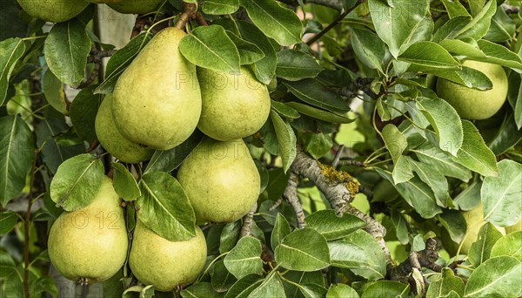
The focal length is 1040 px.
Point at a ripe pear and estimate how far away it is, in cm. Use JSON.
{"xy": [158, 95], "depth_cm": 80.2}
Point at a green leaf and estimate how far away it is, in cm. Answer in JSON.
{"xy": [165, 206], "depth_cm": 87.9}
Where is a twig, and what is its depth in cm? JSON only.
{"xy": [295, 199], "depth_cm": 102.0}
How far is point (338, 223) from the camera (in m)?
0.93
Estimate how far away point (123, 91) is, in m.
0.81
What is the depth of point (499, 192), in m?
1.01
